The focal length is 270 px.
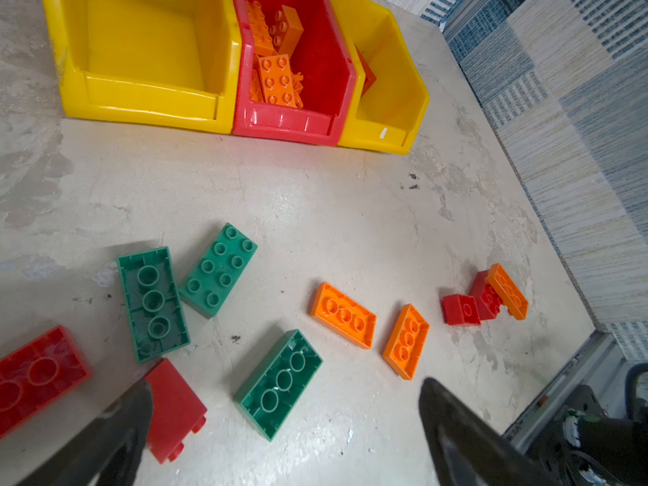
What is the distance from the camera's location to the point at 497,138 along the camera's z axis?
71.1 cm

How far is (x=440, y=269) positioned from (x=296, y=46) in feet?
1.067

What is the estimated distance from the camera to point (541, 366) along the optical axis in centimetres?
43.9

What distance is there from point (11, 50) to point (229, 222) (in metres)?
0.207

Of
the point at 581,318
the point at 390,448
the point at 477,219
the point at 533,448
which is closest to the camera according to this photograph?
the point at 390,448

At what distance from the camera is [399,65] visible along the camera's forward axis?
14.40 inches

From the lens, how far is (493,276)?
38.4cm

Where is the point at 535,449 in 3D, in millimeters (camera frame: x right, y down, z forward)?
(241, 224, 362)

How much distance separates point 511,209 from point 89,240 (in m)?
0.653

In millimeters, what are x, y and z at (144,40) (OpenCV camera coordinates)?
(-174, -184, 235)

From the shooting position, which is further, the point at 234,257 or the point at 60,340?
the point at 234,257

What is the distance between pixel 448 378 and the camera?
1.063 ft

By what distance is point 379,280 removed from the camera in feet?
1.026

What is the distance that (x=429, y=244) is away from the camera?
0.388 meters

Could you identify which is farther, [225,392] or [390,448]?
[390,448]

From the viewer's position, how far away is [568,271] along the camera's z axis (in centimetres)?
64.5

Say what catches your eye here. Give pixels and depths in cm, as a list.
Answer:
- red bin (281,122): 25.5 cm
- upturned green brick (277,383): 19.3 cm

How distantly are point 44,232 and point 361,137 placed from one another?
299mm
